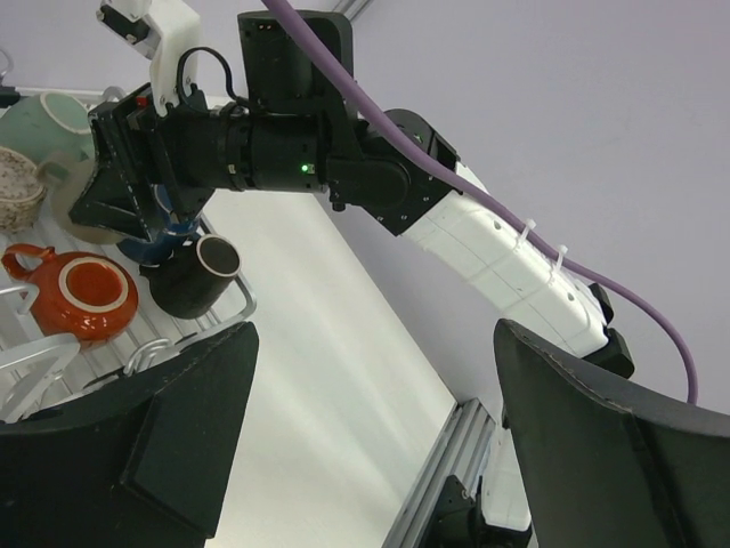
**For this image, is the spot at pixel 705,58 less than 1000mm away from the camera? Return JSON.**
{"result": true}

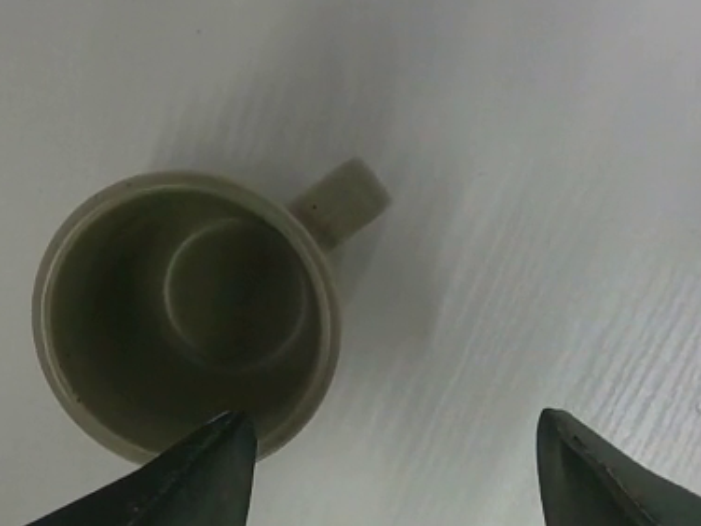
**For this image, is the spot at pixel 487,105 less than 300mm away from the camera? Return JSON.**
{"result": true}

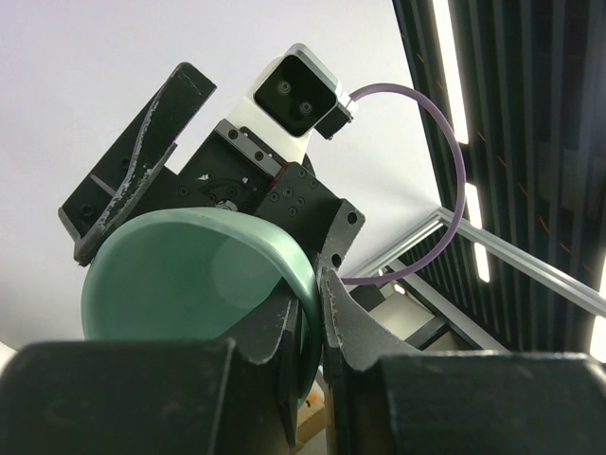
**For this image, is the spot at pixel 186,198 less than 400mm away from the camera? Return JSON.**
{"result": true}

